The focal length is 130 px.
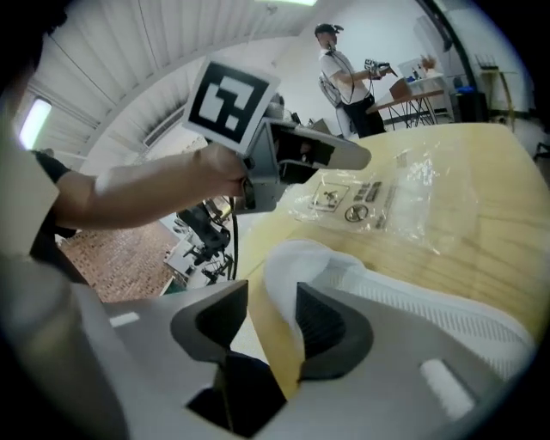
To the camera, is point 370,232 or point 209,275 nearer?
point 370,232

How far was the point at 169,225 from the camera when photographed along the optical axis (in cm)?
281.7

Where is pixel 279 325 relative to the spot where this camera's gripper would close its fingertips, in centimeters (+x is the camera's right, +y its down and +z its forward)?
(1.5, 9.2, 3.9)

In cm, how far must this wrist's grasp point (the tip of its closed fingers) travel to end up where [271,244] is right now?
19.9

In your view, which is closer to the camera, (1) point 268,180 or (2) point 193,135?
(1) point 268,180

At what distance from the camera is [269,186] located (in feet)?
0.482

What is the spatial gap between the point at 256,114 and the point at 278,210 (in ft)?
1.112

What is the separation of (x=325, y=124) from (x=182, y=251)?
5007 mm

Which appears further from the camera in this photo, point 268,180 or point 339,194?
point 339,194

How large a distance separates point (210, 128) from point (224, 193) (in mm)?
82

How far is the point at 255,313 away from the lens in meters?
0.184

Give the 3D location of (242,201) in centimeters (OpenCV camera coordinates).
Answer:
(-3.8, -2.0, 15.6)

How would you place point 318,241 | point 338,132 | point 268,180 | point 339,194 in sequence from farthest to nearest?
point 338,132 > point 339,194 > point 318,241 > point 268,180

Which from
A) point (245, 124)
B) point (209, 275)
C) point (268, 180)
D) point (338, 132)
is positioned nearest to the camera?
point (245, 124)

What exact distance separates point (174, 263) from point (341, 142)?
360.1 cm

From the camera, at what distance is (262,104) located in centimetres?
7.3

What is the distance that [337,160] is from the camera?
0.124 meters

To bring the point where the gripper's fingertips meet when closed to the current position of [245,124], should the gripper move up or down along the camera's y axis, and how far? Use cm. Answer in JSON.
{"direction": "up", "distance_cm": 12.1}

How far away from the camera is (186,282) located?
2.584 metres

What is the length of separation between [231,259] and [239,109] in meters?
1.887

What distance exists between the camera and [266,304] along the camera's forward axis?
0.185 meters

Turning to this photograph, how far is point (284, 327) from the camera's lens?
0.458ft

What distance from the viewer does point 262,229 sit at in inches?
15.65

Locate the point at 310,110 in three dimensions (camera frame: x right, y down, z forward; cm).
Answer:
(105.8, -308.0, 302.3)

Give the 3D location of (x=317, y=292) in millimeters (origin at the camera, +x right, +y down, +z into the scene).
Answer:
(28, 49, 75)

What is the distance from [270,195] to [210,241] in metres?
1.571

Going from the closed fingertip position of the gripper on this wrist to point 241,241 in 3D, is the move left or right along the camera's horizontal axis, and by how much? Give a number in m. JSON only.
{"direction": "left", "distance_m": 0.101}
